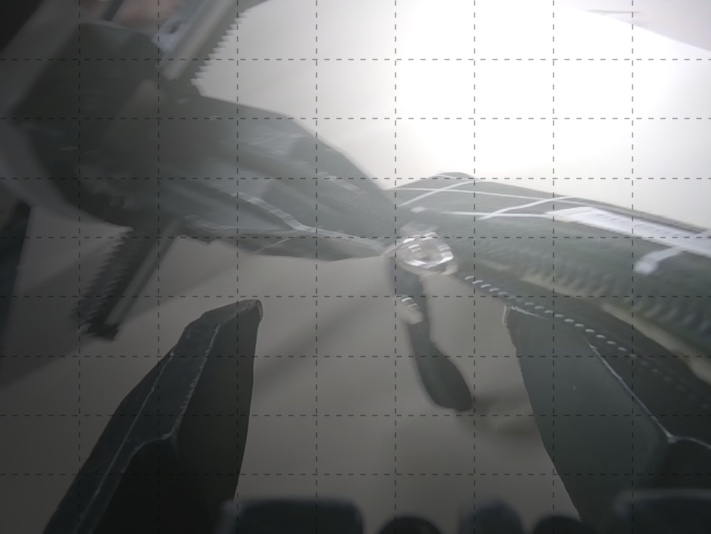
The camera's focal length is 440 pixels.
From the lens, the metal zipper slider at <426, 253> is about 4 inches away.
